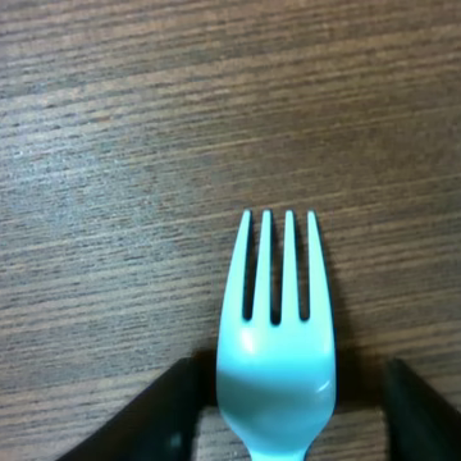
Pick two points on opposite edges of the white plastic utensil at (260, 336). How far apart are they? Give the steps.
True span ≈ 2.6 cm
Opposite edges: (219, 336), (333, 336)
Apparent span = 333 - 219 = 114 px
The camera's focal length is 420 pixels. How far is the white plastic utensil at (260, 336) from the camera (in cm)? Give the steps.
Distance from the camera = focal length · true span / apparent span = 420 · 2.6 / 114 = 9.6 cm
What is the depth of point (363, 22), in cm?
9.3
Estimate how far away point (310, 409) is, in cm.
9.4
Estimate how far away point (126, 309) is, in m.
0.100
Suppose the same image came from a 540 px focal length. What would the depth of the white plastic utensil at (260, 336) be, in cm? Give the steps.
Distance from the camera = focal length · true span / apparent span = 540 · 2.6 / 114 = 12.3 cm
